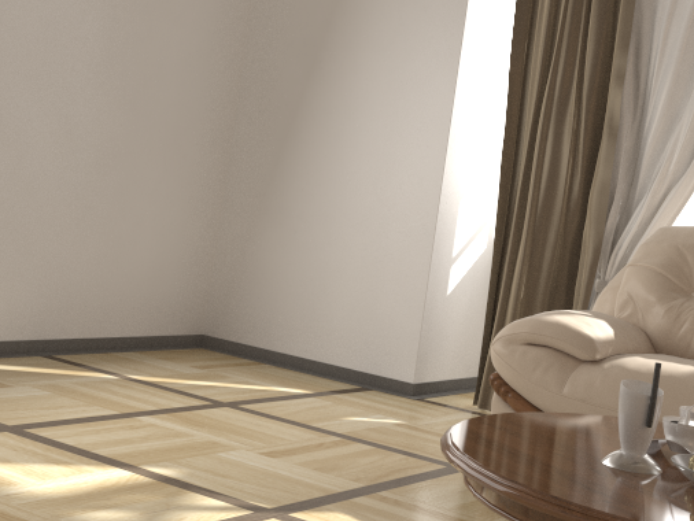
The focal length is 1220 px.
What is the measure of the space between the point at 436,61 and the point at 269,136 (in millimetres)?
953

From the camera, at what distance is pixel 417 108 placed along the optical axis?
532 centimetres

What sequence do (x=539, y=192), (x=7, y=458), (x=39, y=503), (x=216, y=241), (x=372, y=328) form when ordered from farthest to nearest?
(x=216, y=241) → (x=372, y=328) → (x=539, y=192) → (x=7, y=458) → (x=39, y=503)

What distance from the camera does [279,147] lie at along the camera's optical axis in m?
5.74

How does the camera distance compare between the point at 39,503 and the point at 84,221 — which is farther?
the point at 84,221

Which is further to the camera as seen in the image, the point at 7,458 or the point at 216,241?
the point at 216,241

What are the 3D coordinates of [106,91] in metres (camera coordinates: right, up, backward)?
(-1.02, 0.72, -5.20)

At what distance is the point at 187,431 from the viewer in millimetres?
4040

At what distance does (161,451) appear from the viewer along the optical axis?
146 inches

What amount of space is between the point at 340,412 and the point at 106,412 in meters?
0.96

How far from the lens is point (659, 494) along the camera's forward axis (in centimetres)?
215

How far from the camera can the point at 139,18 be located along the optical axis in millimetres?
5283

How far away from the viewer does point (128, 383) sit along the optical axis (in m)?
4.75

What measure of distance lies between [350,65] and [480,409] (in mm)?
1654

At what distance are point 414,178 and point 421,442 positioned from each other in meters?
1.38

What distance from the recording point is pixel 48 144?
16.4 ft

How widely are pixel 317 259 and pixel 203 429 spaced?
5.37ft

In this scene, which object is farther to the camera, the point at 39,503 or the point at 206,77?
the point at 206,77

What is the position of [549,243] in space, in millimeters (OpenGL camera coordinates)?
(850, 72, -5077)

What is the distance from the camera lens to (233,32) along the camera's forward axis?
5.80 metres

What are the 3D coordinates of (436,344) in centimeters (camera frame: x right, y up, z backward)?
(40, -37, -541)

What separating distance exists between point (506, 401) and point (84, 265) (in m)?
2.25

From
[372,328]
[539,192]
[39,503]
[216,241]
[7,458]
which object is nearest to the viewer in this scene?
[39,503]
